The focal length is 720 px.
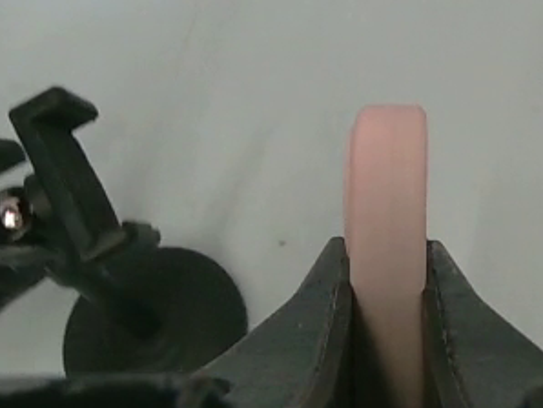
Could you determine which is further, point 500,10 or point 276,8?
point 276,8

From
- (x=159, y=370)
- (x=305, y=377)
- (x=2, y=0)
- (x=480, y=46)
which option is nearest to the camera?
(x=305, y=377)

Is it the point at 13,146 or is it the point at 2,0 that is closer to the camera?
the point at 13,146

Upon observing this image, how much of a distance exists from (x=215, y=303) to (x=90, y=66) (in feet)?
0.753

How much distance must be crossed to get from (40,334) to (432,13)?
35.2cm

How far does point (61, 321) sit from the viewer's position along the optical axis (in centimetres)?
48.2

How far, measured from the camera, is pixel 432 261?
0.125m

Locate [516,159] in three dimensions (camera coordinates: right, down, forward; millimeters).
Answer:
(164, -30, 461)

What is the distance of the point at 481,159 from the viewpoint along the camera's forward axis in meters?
0.466

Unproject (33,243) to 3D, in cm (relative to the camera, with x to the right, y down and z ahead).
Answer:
(-9.4, 1.5, 30.8)

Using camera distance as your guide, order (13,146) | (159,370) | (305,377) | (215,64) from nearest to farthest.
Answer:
(305,377) → (13,146) → (159,370) → (215,64)

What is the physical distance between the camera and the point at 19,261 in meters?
0.302

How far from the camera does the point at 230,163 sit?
0.508m

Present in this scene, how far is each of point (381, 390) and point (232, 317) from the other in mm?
341

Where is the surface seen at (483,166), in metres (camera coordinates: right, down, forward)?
(0.142, -0.025, 0.464)

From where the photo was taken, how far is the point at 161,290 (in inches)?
18.28

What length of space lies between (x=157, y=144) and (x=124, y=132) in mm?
29

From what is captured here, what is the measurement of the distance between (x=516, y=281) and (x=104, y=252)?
25.4 cm

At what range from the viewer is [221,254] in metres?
0.478

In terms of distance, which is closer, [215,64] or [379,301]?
[379,301]

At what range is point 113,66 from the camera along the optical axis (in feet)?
1.862

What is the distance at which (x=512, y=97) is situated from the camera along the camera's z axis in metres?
0.482
